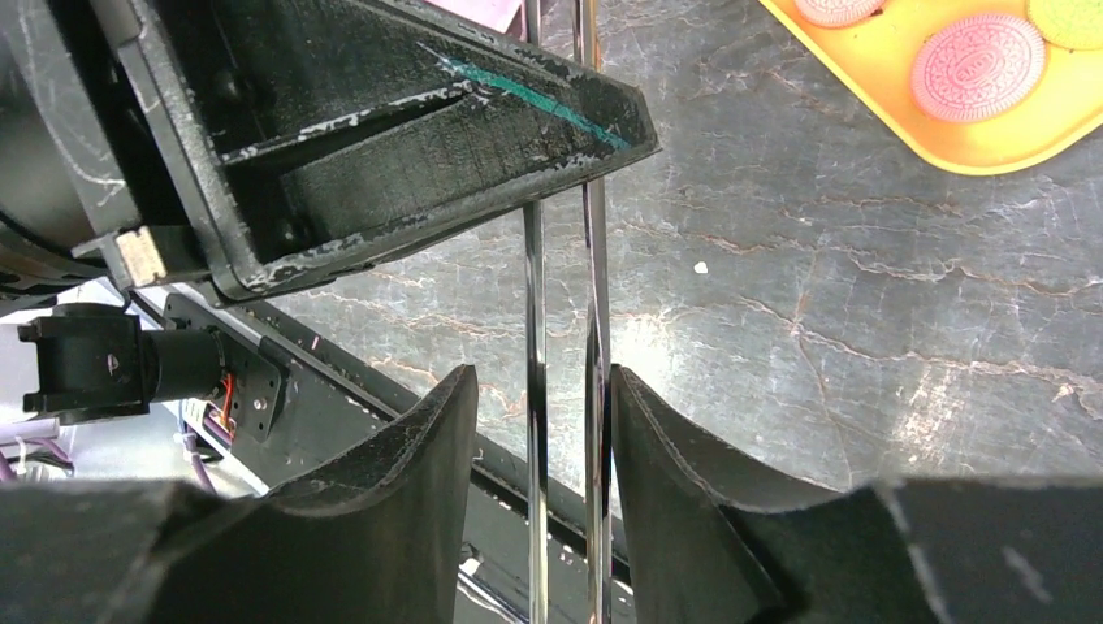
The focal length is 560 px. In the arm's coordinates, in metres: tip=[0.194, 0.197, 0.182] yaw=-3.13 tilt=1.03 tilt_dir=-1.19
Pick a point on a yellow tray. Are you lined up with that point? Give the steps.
Yellow tray: at (866, 51)
Going straight down, the gripper lands at: (711, 357)
Gap right in the image ≈ 0.077 m
Gap up in the image ≈ 0.143 m
Image right, in the arm's axes = (cos(yaw), sin(yaw)) = (cos(-3.13), sin(-3.13)) = (-1.000, -0.012)
Image up, in the arm's axes = (-sin(yaw), cos(yaw)) = (0.012, -1.000)
Move = gap right · image right + gap up · image up = 0.077 · (-1.000, -0.012) + 0.143 · (0.012, -1.000) = (-0.075, -0.144) m
Goal = tip + move = (0.194, 0.197) + (-0.075, -0.144) = (0.119, 0.053) m
Length of the move = √((-0.075)² + (-0.144)²) = 0.162 m
Lined up (within 0.02 m)? 0.162 ≥ 0.02, so no
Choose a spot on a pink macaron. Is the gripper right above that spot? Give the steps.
Pink macaron: at (978, 65)
Going straight down, the gripper lands at: (711, 357)
Gap right in the image ≈ 0.117 m
Gap up in the image ≈ 0.124 m
Image right, in the arm's axes = (cos(yaw), sin(yaw)) = (cos(-3.13), sin(-3.13)) = (-1.000, -0.012)
Image up, in the arm's axes = (-sin(yaw), cos(yaw)) = (0.012, -1.000)
Move = gap right · image right + gap up · image up = 0.117 · (-1.000, -0.012) + 0.124 · (0.012, -1.000) = (-0.116, -0.125) m
Goal = tip + move = (0.194, 0.197) + (-0.116, -0.125) = (0.078, 0.072) m
Length of the move = √((-0.116)² + (-0.125)²) = 0.171 m
Lined up (within 0.02 m)? 0.171 ≥ 0.02, so no
